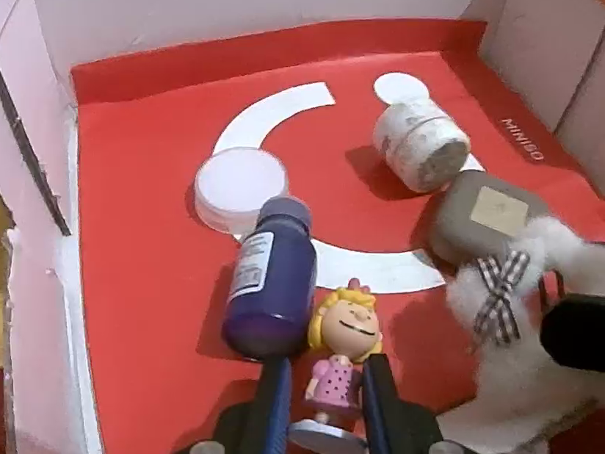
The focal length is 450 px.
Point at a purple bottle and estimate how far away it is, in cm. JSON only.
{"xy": [269, 303], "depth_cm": 12.9}
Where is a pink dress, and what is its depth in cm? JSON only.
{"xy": [338, 382], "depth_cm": 11.3}
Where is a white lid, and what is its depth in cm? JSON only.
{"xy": [236, 180], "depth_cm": 17.7}
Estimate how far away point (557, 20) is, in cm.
21.4
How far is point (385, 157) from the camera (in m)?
0.194
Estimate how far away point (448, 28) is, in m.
0.257
